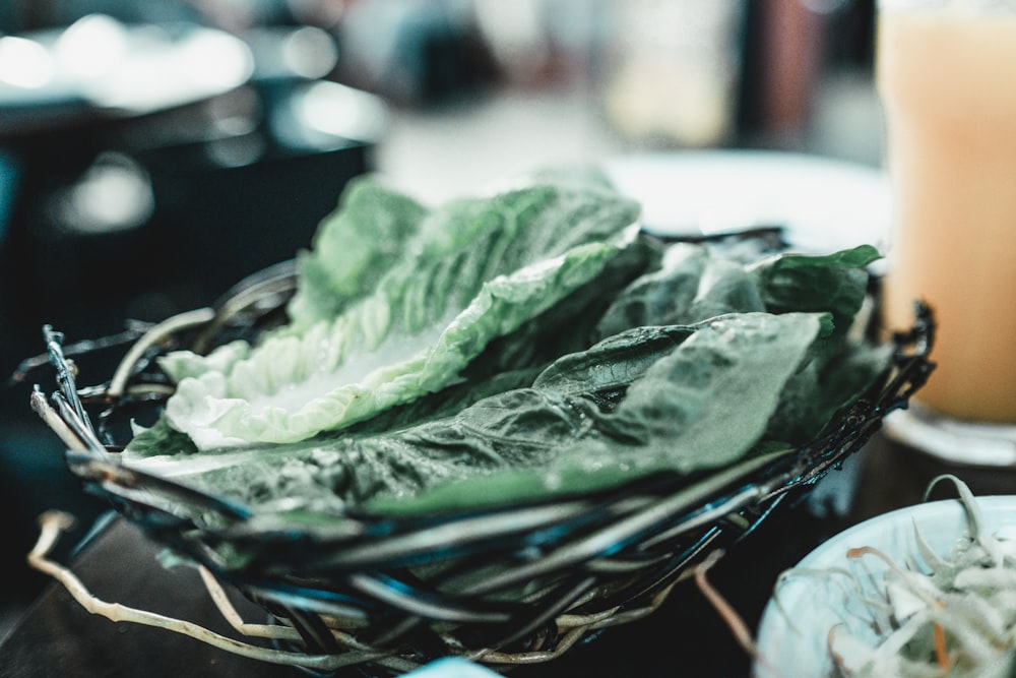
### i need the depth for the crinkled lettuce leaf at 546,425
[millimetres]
314 mm.

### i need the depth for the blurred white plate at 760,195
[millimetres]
577 mm.

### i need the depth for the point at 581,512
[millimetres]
273 mm.

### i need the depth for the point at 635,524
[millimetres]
279 mm.

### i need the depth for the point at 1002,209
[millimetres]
424 mm.

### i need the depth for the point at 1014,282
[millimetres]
425 mm.

